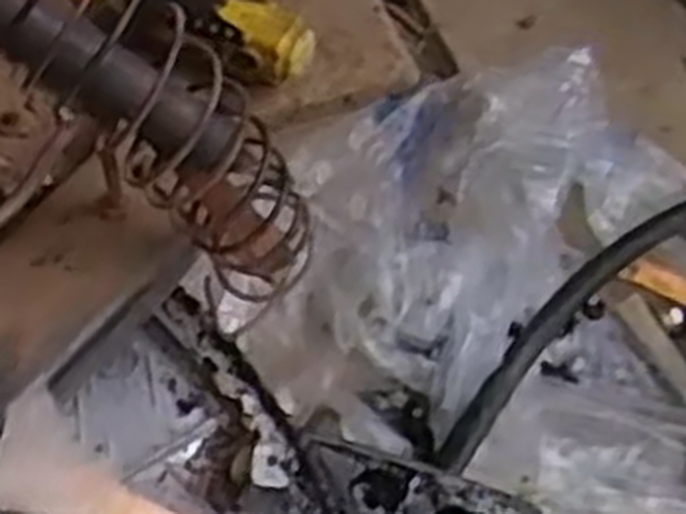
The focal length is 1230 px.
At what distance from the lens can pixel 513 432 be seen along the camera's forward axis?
34.7 cm

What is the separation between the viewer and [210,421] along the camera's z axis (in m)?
0.291

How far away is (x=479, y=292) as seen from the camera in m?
0.357

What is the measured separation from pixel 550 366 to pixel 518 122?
7.2 centimetres

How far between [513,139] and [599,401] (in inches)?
3.06

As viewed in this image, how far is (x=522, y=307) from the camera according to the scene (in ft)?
1.188

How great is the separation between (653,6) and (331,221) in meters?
0.176

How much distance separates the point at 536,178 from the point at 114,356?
125 millimetres

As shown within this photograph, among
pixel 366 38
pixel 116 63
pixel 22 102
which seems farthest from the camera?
pixel 366 38

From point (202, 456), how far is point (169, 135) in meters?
0.080

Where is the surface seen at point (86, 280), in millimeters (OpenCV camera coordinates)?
(-58, 5, 274)

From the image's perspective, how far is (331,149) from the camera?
1.155 ft

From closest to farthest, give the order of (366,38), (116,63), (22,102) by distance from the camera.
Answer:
(116,63) → (22,102) → (366,38)

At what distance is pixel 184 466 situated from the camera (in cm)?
28.6

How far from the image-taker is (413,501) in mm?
291

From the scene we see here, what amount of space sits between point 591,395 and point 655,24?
155mm

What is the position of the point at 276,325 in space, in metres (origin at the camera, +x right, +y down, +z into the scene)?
(-0.019, 0.019, 0.343)

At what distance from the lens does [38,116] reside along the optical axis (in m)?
0.307

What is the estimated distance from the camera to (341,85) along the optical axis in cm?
43.4

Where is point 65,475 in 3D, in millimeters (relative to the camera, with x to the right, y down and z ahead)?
(-58, 46, 257)

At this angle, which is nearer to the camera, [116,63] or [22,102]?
[116,63]
